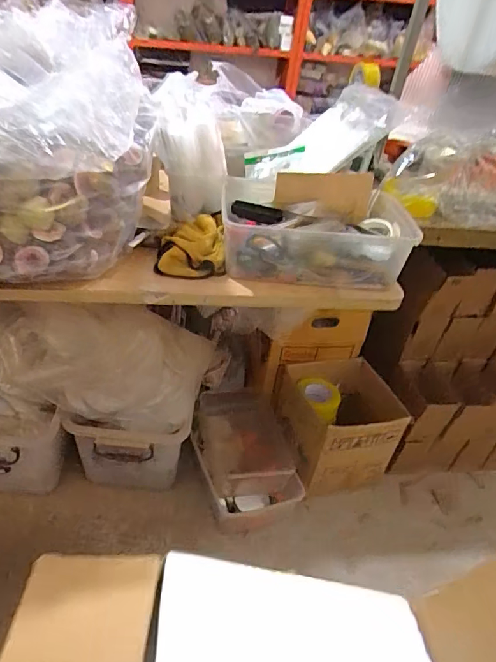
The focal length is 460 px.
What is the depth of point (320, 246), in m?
0.835
